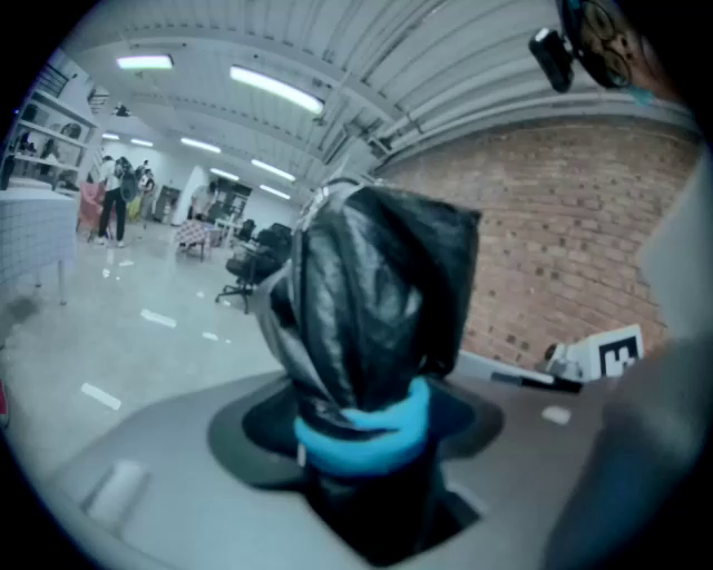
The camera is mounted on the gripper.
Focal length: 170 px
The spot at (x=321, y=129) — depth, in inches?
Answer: 86.9 inches
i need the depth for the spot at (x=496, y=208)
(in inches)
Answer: 31.4 inches
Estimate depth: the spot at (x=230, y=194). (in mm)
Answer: 3880 millimetres
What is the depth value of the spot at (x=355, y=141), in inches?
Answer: 73.3 inches
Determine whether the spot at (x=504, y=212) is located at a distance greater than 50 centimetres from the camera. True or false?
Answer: true
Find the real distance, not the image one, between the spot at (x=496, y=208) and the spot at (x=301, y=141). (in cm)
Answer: 353.1 centimetres
